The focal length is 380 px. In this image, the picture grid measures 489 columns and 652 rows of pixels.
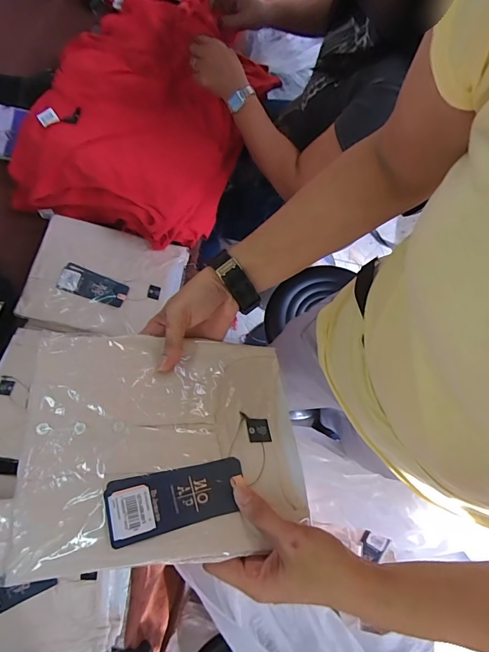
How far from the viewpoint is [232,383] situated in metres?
0.41

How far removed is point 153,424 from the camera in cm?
34.5

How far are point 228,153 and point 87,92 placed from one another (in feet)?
1.01

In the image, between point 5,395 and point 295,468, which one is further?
point 5,395

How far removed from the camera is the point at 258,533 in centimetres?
32.4

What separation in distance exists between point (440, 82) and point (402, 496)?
461mm

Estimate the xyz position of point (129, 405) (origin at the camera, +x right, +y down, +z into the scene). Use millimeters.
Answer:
(-108, 74, 350)

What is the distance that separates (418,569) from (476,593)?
4.1 centimetres

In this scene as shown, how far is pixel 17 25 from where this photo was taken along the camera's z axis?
91.5 cm

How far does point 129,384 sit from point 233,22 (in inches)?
28.88

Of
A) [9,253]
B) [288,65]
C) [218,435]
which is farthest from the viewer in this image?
[288,65]

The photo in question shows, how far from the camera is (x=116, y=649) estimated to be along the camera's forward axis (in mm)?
535

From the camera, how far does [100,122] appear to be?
0.77 meters

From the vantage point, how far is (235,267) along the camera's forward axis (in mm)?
403

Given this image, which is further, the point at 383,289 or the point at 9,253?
the point at 9,253

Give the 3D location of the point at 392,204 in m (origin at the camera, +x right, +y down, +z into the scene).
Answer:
(0.143, -0.117, 0.377)

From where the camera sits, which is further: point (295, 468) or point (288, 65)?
point (288, 65)

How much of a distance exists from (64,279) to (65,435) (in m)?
0.43

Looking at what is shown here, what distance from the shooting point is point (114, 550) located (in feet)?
0.92

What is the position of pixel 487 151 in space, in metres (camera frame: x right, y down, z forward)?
(0.126, -0.090, 0.204)

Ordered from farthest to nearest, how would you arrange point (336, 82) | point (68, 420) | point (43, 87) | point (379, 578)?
1. point (43, 87)
2. point (336, 82)
3. point (68, 420)
4. point (379, 578)

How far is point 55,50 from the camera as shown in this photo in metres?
1.00

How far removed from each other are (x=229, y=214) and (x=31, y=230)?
1.424ft
